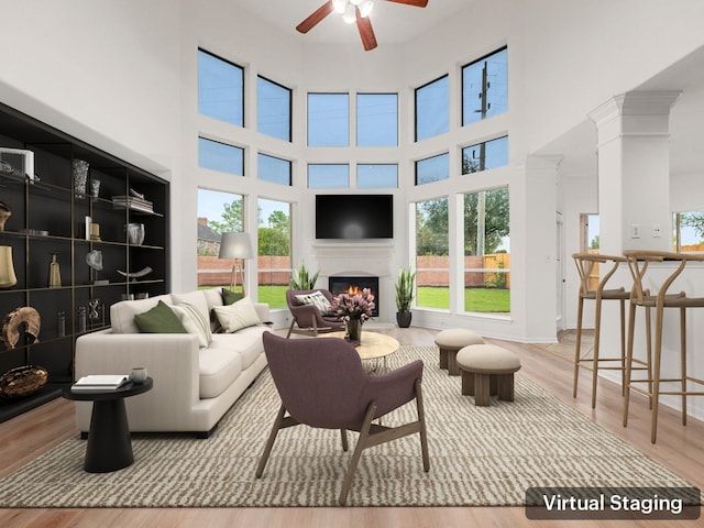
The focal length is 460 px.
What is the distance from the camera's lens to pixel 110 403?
248 cm

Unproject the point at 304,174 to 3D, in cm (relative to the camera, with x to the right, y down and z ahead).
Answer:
(-89, -167, 848)

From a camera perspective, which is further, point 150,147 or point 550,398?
point 150,147

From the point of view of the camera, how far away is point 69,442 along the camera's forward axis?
9.36 ft

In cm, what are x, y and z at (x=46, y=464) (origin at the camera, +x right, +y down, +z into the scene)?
(-169, 111, 252)

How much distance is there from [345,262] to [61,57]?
5523mm

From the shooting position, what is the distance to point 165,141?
5809mm

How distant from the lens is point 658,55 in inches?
144

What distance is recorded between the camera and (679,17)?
344 centimetres

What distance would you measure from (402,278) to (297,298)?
7.74ft

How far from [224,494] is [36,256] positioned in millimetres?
3165

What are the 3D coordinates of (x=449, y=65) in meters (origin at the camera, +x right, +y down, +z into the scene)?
(1.63, -3.33, 7.63)

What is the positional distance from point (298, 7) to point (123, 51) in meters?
3.54

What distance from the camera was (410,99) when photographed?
845cm

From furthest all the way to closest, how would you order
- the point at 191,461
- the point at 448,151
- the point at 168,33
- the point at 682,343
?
the point at 448,151
the point at 168,33
the point at 682,343
the point at 191,461

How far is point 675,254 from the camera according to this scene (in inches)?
113

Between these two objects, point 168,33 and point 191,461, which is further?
point 168,33

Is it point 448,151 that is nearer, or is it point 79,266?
point 79,266

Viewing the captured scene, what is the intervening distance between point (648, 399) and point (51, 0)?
5.70 m

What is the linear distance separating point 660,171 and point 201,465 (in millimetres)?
4436

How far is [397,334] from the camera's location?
7.32m

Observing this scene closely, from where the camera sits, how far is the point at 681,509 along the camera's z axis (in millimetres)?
2051

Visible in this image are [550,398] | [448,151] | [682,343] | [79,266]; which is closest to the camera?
[682,343]
